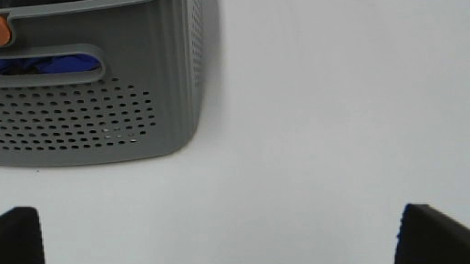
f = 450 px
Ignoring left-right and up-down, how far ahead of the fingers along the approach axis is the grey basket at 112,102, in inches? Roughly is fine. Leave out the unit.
10

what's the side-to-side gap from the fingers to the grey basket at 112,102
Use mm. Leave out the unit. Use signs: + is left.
83

